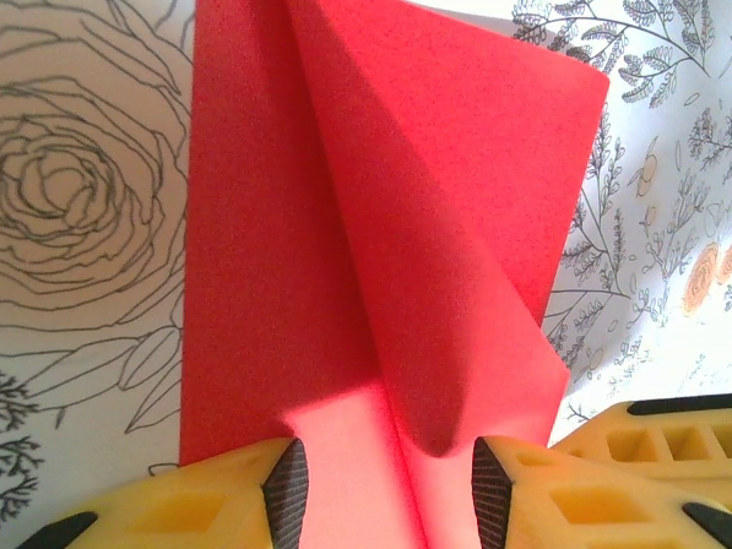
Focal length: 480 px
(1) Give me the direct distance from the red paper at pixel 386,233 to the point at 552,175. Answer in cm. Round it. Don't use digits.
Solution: Six centimetres.
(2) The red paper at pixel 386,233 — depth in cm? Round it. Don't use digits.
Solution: Nine centimetres.
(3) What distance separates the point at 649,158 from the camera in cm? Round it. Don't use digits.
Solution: Fifteen centimetres.
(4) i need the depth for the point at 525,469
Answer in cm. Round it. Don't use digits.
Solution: Seven centimetres.
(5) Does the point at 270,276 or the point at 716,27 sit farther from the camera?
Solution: The point at 716,27.
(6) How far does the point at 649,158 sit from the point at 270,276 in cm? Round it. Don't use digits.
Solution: Fourteen centimetres.
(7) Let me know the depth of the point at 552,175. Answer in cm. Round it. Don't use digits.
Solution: Twelve centimetres.
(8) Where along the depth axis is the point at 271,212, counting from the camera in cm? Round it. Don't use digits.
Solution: Seven centimetres.
